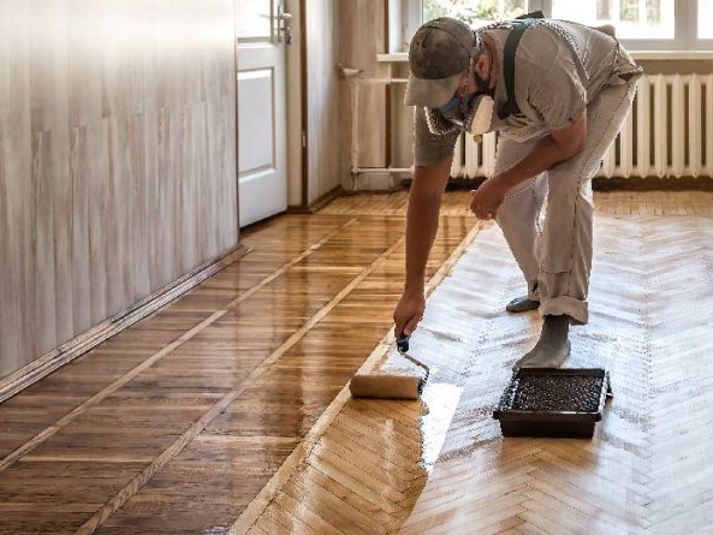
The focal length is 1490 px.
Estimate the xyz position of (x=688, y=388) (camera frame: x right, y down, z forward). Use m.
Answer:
(0.83, 0.31, 3.81)

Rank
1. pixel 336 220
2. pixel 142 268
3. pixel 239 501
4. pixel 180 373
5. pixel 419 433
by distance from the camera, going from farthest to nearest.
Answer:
1. pixel 336 220
2. pixel 142 268
3. pixel 180 373
4. pixel 419 433
5. pixel 239 501

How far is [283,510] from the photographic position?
2.83 m

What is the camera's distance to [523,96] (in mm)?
3645

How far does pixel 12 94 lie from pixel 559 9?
18.5 ft

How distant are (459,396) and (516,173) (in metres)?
0.58

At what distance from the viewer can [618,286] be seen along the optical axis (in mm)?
5437

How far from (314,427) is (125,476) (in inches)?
21.3

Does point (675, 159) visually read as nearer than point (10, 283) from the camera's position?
No

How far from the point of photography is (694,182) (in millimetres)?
8903

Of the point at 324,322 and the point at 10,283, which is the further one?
the point at 324,322

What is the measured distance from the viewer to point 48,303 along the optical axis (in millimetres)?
4158

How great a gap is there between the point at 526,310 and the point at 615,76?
3.63ft

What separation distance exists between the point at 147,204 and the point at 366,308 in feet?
2.71

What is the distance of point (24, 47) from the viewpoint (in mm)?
3943

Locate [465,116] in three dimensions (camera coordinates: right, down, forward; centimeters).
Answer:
(26, -36, 357)

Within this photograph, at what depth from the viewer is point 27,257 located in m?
4.00

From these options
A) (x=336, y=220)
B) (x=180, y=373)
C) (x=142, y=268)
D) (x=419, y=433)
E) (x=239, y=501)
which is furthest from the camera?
(x=336, y=220)

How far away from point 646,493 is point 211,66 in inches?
134

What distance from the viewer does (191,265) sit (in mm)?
5654

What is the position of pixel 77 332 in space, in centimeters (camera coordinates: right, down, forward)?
(-83, 19, 440)

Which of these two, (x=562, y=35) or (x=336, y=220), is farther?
(x=336, y=220)

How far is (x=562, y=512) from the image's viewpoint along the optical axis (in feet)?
9.21
